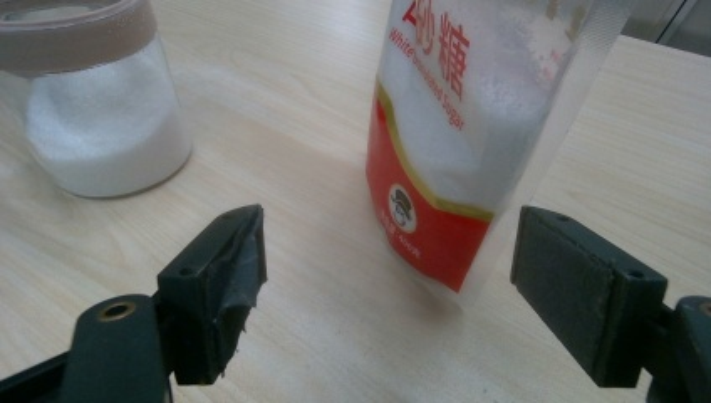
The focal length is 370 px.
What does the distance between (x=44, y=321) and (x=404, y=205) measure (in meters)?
0.162

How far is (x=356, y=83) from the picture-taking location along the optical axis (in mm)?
305

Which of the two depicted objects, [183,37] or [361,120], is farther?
[183,37]

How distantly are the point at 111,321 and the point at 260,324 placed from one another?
0.354 feet

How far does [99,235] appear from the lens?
0.187 m

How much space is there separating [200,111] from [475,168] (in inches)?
8.73

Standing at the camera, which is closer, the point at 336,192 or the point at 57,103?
the point at 57,103

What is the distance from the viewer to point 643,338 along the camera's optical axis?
0.068 meters

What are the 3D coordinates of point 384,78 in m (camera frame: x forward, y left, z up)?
(0.159, -0.013, 0.054)

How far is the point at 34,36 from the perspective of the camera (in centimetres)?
13.6

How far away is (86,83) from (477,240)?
17.4 cm

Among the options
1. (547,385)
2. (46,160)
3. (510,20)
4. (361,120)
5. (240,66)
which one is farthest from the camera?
(240,66)

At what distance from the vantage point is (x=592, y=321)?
0.237ft

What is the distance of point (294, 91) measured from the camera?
0.291 metres

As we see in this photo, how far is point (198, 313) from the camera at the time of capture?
63 mm

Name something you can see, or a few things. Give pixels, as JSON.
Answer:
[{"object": "clear glass jar", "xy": [101, 126]}]

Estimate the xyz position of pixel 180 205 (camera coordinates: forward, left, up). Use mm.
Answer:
(205, 98, -2)

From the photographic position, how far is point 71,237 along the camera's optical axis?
186 mm
